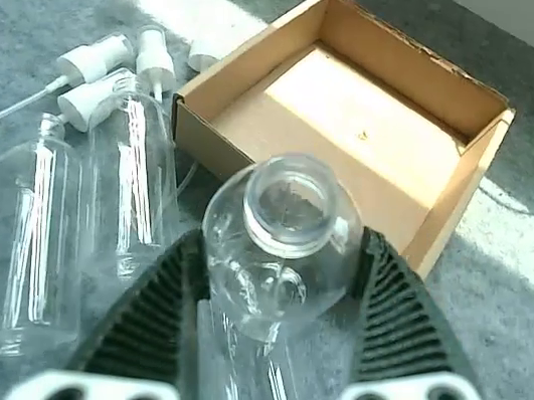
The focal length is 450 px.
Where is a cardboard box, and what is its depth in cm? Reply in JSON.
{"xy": [333, 85], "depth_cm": 29.9}
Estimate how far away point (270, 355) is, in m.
0.20
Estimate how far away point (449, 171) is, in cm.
28.2
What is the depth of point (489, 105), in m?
0.30
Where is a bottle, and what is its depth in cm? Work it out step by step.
Location: (22, 278)
Edges: (21, 353), (23, 143)
Span in pixels = sqrt((23 - 21)**2 + (353 - 143)**2) = 210 px
Actual span ~ 10.1 cm
Depth = focal length * actual span / span in pixels = 450 * 10.1 / 210 = 21.6 cm
